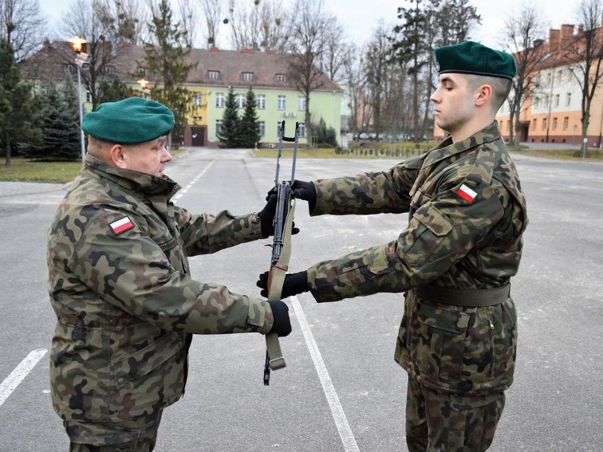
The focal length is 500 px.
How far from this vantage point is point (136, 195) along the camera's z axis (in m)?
2.08

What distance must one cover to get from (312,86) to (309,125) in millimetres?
10685

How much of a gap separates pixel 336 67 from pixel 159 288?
6141 cm

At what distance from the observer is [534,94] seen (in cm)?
6008

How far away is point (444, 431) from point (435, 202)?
1.01 metres

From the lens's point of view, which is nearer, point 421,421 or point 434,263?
point 434,263

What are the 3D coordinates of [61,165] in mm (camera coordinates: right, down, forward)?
(-12331, -3121, 25911)

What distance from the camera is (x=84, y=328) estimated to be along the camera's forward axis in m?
1.93

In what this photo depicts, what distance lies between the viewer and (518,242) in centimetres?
212

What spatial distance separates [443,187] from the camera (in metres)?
2.03

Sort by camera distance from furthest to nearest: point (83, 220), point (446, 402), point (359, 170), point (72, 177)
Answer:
point (359, 170) > point (72, 177) > point (446, 402) > point (83, 220)

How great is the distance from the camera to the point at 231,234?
2769mm

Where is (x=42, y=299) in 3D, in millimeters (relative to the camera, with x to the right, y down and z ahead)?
(-2939, 833, 5722)

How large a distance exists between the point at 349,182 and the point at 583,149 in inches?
1782

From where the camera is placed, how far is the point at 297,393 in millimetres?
3675

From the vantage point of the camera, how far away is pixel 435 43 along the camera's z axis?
51357mm

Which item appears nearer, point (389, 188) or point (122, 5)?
point (389, 188)

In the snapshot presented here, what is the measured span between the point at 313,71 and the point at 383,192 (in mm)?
56336

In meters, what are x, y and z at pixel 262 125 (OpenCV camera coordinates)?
(-5.11, -13.05, 65.01)

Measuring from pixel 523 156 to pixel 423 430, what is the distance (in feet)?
152

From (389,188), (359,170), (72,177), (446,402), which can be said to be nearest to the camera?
(446,402)

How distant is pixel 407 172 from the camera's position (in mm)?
2661

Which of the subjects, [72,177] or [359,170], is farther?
[359,170]
